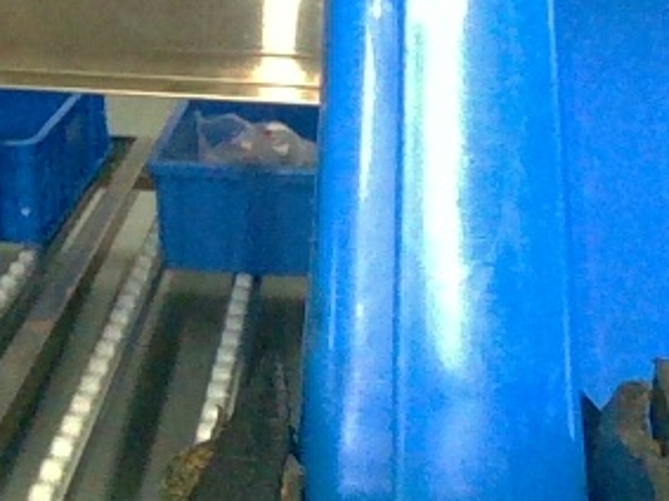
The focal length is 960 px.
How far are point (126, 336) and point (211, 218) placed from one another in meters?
0.22

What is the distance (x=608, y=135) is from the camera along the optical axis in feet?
0.87

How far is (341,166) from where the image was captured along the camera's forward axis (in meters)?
0.09

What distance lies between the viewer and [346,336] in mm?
85

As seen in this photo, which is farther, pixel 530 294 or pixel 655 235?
pixel 655 235

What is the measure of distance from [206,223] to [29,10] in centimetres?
88.3

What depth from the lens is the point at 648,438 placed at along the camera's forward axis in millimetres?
78

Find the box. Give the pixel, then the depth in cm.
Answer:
(488, 178), 8.6 cm

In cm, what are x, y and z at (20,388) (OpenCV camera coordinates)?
(-40.2, 17.6, 124.3)

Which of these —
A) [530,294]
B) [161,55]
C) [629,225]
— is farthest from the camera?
[161,55]

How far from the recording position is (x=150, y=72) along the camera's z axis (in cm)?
59.5

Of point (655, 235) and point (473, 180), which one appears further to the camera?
point (655, 235)

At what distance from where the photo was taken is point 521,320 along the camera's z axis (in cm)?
8.1

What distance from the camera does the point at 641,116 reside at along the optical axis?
26.8 cm

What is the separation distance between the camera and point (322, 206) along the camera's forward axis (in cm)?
9.2

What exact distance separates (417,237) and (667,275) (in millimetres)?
193

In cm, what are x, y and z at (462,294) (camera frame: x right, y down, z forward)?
(1.1, 0.4, 8.3)
